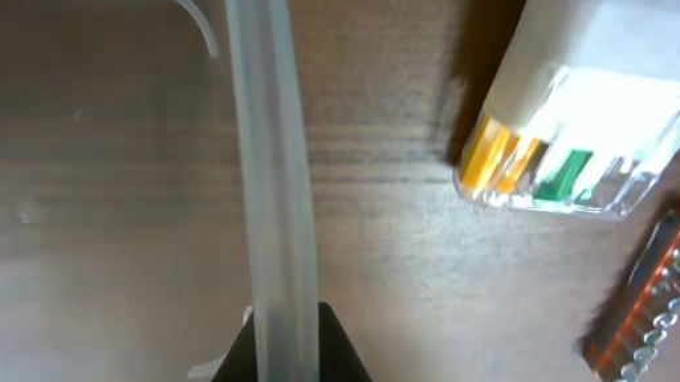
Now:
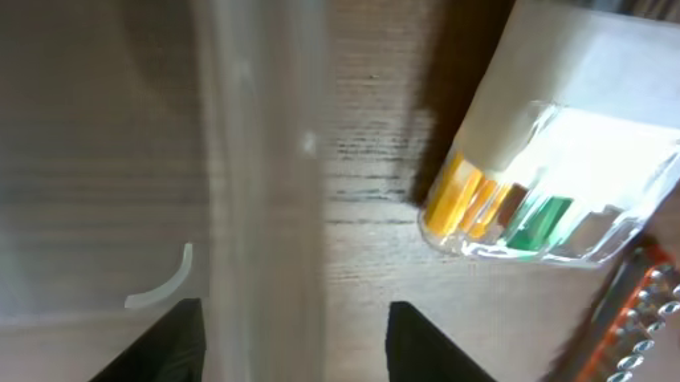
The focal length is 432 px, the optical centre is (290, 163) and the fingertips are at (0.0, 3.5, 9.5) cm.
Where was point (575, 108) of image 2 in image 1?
[588, 67]
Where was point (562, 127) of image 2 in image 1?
[577, 86]
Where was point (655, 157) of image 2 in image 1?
[665, 110]
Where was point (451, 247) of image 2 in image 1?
[482, 198]
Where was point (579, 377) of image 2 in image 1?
[616, 337]
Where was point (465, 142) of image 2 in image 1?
[493, 103]
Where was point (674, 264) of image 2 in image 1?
out of view
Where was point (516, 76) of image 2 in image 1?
[535, 40]
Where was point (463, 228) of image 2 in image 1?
[493, 181]
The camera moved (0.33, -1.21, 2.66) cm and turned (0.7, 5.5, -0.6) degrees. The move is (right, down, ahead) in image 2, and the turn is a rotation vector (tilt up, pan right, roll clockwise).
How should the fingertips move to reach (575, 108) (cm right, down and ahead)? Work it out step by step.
Same point in image 1: (588, 67)
Lens distortion: small
Corrected for the turn = (588, 67) rotated by (-0.7, -5.5, 0.6) degrees = (531, 81)
Shift in x = 531 - 575 = -44 px
Pixels from centre = 531 - 290 = 241 px
Depth = (focal length × move right - pixels from centre × move ahead) / shift = (432 × 0.33 - 241 × 2.66) / (-44) = (142.56 - 641.06) / (-44) = -498.5 / (-44) = 11.3 cm
Right of the camera ≈ 7.6 cm
Down from the camera ≈ -1.5 cm
From the fingertips = (right, down, depth) - fingertips = (7.6, -1.5, 11.3) - (0.0, 3.5, 9.5) = (7.6, -5.0, 1.8) cm
Between the fingers? no
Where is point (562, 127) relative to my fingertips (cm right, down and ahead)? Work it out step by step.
Same point in image 1: (577, 86)
Lens distortion: small
Corrected for the turn = (577, 86) rotated by (-0.7, -5.5, 0.6) degrees = (521, 98)
Shift in x = 521 - 562 = -41 px
Pixels from centre = 521 - 290 = 231 px
Depth = (focal length × move right - pixels from centre × move ahead) / shift = (432 × 0.33 - 231 × 2.66) / (-41) = (142.56 - 614.46) / (-41) = -471.9 / (-41) = 11.5 cm
Right of the camera = (x - centre x) × depth / focal length = (562 - 290) × 11.5 / 432 = 7.2 cm
Down from the camera = (y - centre y) × depth / focal length = (127 - 163) × 11.5 / 432 = -1.0 cm
From the fingertips = (right, down, depth) - fingertips = (7.2, -1.0, 11.5) - (0.0, 3.5, 9.5) = (7.2, -4.5, 2.0) cm
Between the fingers? no
